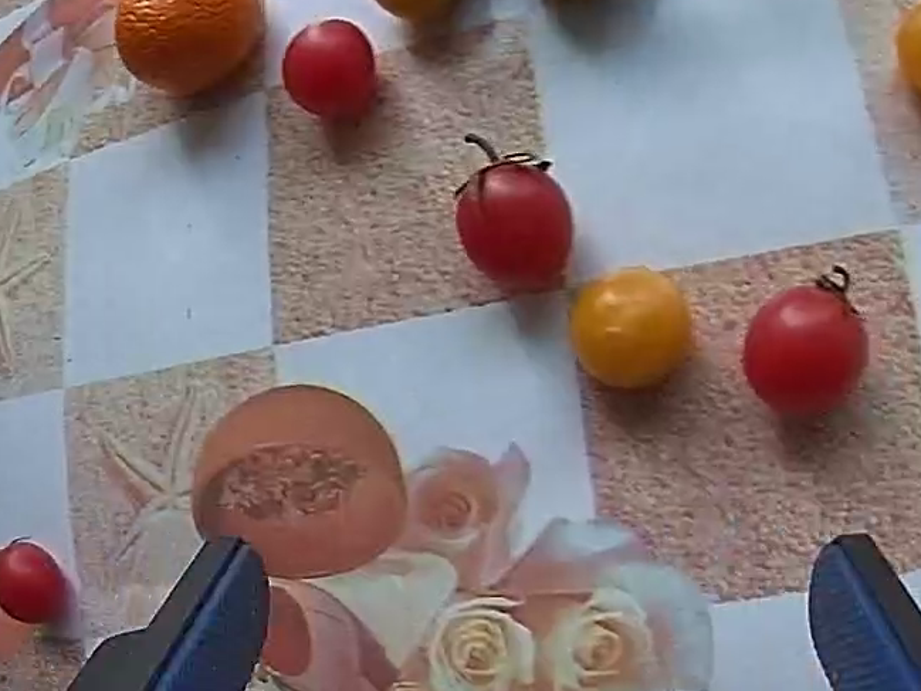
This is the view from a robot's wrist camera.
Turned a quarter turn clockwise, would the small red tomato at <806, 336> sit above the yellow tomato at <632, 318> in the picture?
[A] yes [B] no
B
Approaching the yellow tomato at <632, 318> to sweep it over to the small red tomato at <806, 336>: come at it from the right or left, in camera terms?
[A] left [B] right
A
